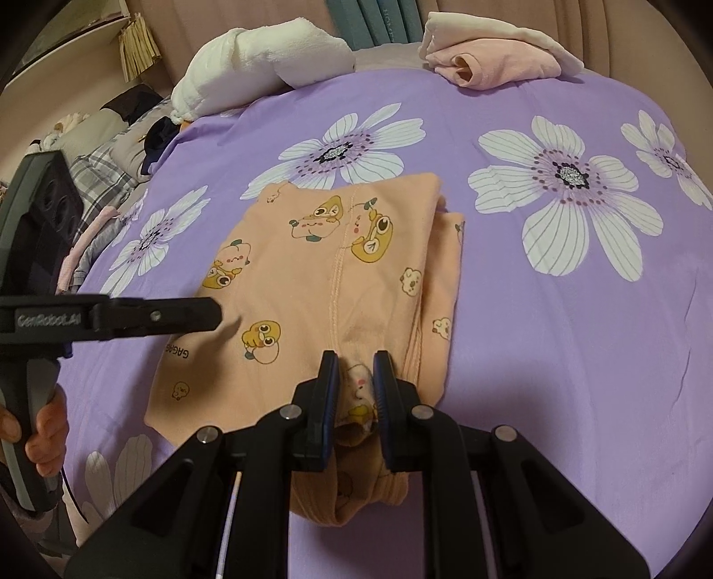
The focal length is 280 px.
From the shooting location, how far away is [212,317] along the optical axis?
0.433ft

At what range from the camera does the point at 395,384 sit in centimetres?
9.2

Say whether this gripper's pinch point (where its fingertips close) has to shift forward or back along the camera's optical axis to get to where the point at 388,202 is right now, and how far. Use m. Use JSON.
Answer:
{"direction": "forward", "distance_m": 0.033}

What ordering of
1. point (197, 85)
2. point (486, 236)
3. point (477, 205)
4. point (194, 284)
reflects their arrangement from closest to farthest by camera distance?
point (486, 236) → point (477, 205) → point (194, 284) → point (197, 85)

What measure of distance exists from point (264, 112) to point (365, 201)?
1.498ft

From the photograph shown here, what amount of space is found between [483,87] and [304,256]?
0.38 m

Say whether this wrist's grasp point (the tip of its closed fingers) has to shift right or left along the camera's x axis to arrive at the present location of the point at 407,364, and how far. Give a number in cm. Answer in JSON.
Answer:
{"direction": "right", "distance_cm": 2.1}

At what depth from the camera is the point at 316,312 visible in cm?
14.4

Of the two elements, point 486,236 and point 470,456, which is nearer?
point 470,456

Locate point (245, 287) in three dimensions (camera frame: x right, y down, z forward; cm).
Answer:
(-7.5, -0.3, 17.1)

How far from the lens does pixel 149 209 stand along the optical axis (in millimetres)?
446

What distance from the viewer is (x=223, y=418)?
0.12 metres

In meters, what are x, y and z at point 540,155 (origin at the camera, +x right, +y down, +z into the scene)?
(0.199, -0.148, 0.220)

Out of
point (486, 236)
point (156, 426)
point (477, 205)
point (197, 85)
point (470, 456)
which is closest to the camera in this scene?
point (470, 456)

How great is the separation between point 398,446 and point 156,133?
916 millimetres

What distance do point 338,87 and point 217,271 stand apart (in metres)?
0.43

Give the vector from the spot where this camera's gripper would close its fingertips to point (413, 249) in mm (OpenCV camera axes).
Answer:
(27, -58, 6)

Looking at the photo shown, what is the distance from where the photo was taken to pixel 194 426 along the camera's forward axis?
12.2 cm

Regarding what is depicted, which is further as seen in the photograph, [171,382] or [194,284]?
[194,284]

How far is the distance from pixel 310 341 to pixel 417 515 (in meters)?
0.10

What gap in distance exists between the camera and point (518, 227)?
0.18m

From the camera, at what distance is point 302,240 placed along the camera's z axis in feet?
0.61

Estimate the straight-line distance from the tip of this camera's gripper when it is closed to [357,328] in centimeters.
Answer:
1.9

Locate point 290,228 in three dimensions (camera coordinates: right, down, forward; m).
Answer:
(-0.051, -0.048, 0.198)

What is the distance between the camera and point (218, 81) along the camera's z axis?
1.245 feet

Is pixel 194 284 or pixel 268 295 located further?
pixel 194 284

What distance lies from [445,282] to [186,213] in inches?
16.02
